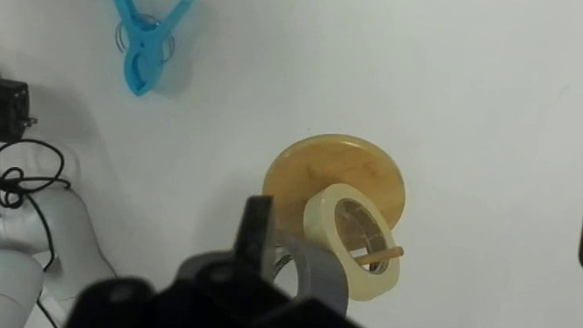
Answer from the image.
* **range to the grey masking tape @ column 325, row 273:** 45.6cm
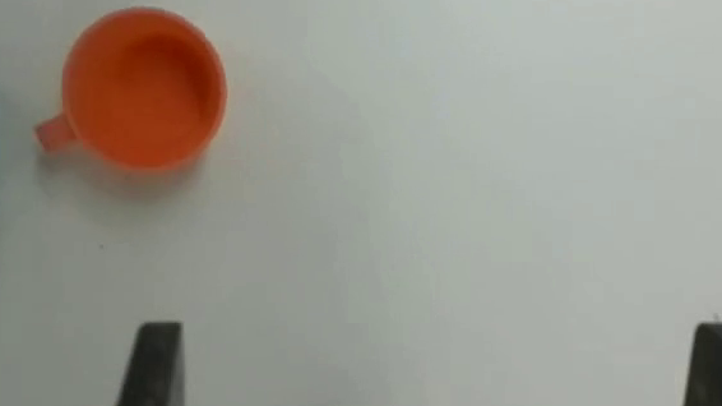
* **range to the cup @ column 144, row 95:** 34.6cm
